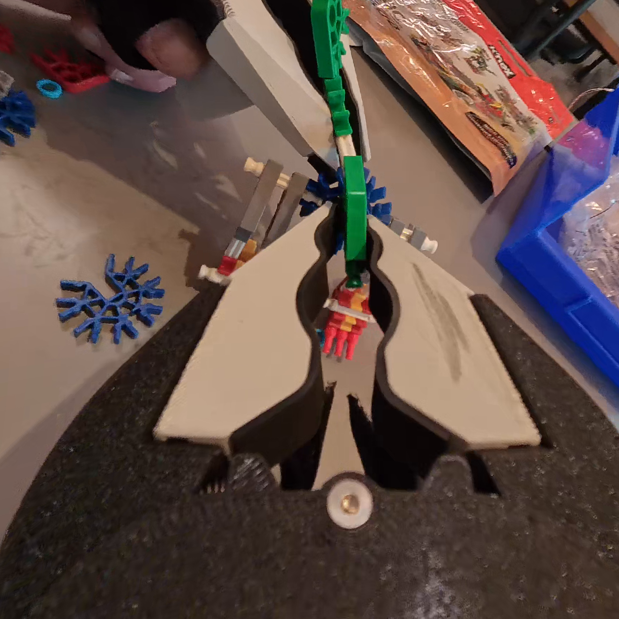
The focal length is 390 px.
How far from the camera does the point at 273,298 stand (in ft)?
0.310

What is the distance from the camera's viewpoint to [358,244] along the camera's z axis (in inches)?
4.83

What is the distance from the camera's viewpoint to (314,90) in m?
0.131

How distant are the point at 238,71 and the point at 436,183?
227 millimetres

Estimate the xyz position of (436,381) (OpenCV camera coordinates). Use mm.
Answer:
(25, 13, 73)

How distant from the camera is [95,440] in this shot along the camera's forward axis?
2.78 inches

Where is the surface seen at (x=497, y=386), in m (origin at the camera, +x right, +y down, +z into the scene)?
(0.036, 0.014, 0.071)

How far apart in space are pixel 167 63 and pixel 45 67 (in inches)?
3.82

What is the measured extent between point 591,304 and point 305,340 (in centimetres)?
27.0

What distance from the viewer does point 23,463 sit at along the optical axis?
0.496 feet

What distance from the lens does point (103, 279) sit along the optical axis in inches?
7.01

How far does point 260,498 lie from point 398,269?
64mm

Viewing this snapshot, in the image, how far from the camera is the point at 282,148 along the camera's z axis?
0.246m

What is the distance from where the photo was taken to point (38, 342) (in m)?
0.163

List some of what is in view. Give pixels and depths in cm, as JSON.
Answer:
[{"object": "small green connector", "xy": [355, 214], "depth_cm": 11.9}, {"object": "printed toy bag", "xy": [455, 65], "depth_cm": 38.7}, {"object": "short white rod", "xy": [344, 144], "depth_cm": 13.5}]
